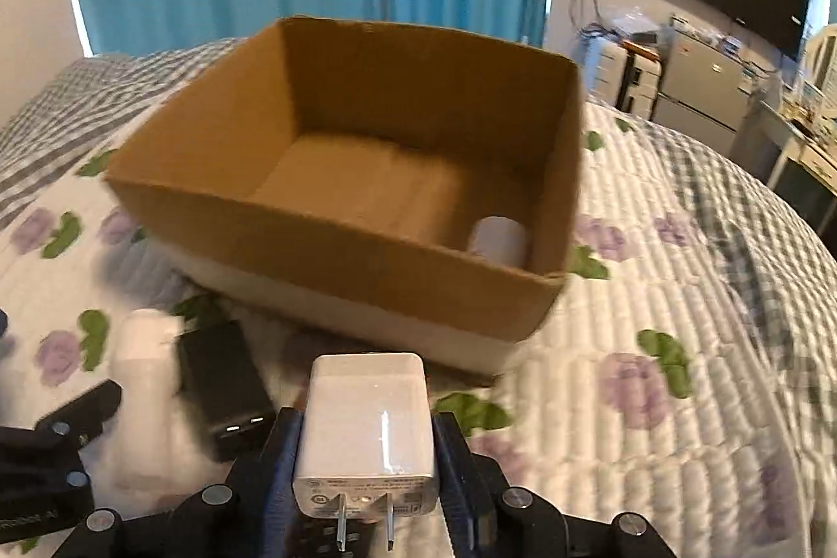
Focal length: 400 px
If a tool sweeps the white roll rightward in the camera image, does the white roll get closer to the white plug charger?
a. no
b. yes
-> a
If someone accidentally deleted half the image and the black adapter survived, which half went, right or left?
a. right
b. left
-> a
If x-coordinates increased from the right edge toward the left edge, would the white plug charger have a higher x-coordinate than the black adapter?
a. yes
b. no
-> b
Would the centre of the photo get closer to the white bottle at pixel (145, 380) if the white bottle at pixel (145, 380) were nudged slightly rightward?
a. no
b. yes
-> b
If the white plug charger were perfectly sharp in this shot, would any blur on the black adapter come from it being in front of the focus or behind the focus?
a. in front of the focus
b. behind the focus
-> b
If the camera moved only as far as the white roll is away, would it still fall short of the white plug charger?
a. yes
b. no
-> b
